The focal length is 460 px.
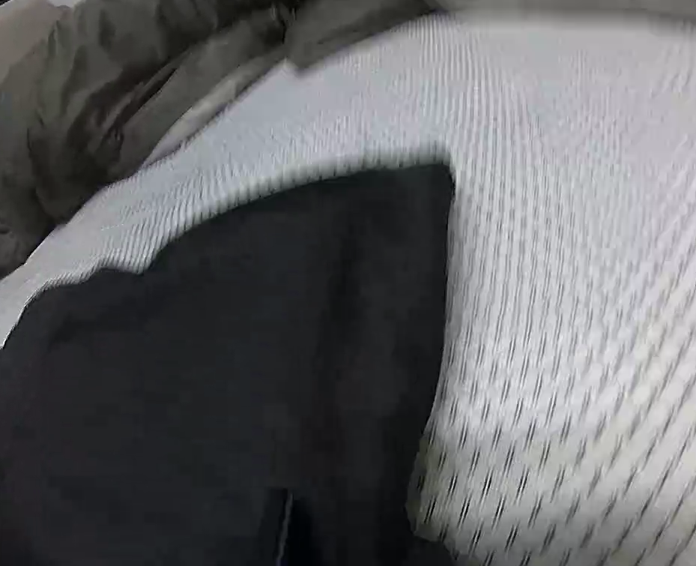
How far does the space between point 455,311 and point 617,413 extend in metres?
0.076

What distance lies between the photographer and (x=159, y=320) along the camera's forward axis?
208mm

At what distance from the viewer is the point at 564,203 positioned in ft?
0.655

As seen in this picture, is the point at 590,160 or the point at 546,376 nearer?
the point at 546,376

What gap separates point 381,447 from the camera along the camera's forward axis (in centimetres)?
13.5

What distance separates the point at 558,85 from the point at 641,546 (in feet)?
0.925

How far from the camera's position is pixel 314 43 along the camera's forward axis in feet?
1.912

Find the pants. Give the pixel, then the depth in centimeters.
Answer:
(237,364), 17.0 centimeters

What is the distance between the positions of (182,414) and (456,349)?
109mm

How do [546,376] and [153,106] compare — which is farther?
[153,106]

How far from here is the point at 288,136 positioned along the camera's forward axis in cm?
40.1

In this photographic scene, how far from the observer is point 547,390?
14.5 centimetres

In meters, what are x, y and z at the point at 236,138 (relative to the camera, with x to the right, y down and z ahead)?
(-0.117, -0.161, 0.475)

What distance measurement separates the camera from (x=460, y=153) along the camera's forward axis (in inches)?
10.30

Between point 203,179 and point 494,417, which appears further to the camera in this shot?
point 203,179

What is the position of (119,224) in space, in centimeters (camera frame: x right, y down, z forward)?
(-25.1, -7.6, 47.1)

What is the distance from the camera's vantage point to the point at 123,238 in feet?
1.408

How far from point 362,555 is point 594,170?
205 millimetres
